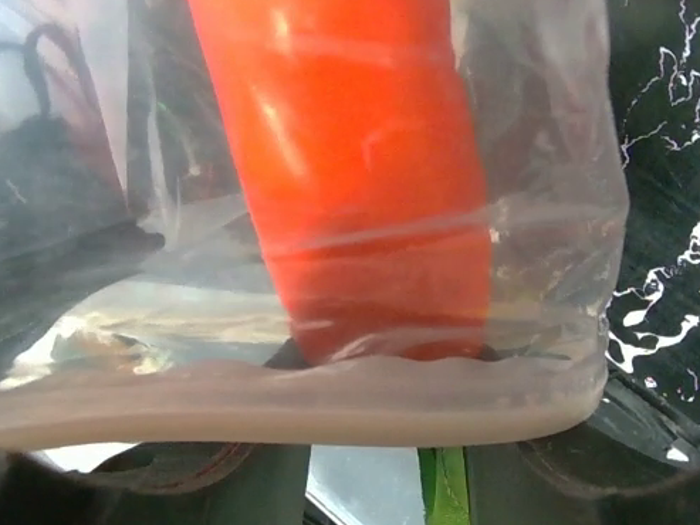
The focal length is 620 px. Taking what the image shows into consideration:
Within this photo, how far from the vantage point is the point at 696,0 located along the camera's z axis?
7.41 inches

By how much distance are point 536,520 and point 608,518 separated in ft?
0.09

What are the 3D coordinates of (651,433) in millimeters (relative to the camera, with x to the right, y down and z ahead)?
(167, 95, 327)

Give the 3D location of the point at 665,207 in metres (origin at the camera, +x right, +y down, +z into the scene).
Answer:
(0.127, -0.022, 0.239)

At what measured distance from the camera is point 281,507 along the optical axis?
0.358 feet

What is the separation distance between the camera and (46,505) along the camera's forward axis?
0.04m

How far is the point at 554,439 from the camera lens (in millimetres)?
81

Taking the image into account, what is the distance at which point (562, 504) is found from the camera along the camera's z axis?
0.202 feet

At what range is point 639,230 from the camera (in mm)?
252

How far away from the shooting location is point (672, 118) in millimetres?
216

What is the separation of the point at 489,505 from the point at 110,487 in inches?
3.18

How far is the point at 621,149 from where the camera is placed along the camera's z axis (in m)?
0.24

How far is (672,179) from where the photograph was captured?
0.752 feet

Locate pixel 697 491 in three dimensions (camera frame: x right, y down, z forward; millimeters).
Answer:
(23, 15, 39)

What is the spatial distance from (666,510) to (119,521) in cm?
4.0
